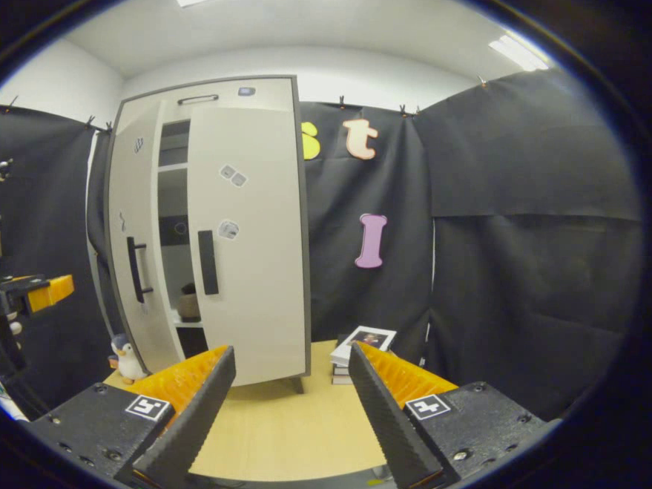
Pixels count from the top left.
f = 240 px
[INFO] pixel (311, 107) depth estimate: 1121mm
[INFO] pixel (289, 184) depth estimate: 518mm
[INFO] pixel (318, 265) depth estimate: 1133mm
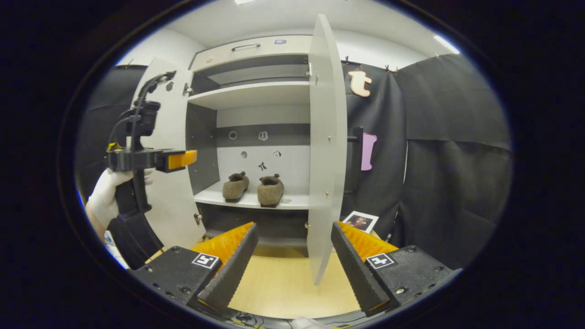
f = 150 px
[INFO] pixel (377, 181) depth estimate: 962mm
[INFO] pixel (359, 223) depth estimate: 650mm
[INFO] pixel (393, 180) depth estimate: 936mm
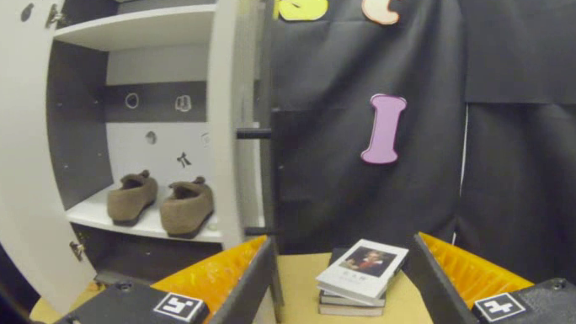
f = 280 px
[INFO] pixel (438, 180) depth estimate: 984mm
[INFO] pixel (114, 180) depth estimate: 717mm
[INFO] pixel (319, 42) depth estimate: 911mm
